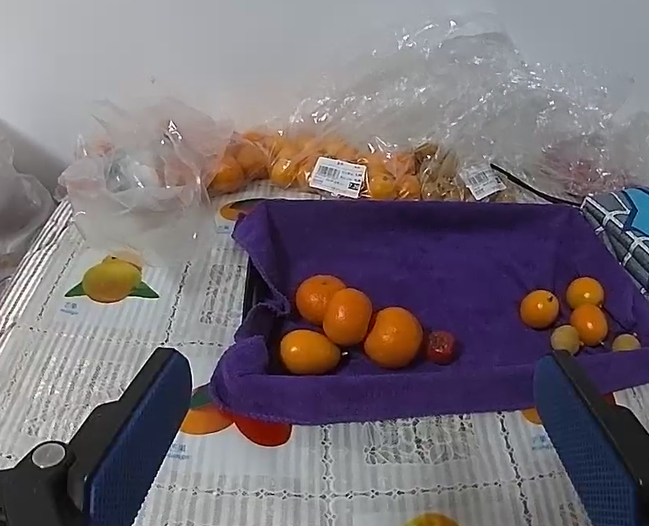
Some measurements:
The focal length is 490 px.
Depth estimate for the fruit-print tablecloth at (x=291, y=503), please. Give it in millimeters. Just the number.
271
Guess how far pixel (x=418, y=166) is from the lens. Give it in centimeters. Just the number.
53.5
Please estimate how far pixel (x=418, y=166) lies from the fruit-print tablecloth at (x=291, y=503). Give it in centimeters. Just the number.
39.0
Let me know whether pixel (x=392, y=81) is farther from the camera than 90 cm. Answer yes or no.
No
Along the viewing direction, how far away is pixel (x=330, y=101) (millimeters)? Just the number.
554
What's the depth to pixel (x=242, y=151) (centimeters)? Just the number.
54.7
